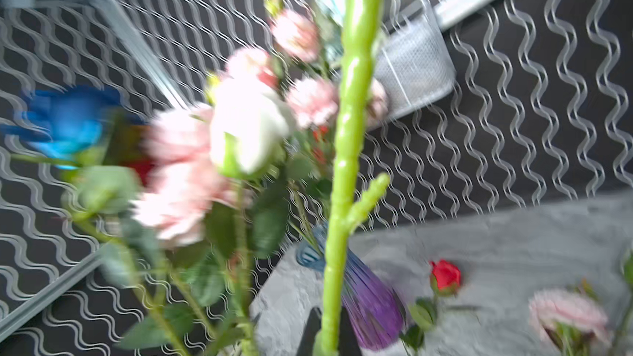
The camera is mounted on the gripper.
Q: Reading the photo as a north-up map, which of the ribbed purple-to-blue vase or the tall flower near (295, 32) would you reach first when walking in from its northern edge?
[a] the ribbed purple-to-blue vase [b] the tall flower
A: b
Q: If a gradient fades the image to black at its bottom edge, which of the tall flower near (295, 32) or the ribbed purple-to-blue vase would be dimmed more?
[a] the tall flower [b] the ribbed purple-to-blue vase
A: b
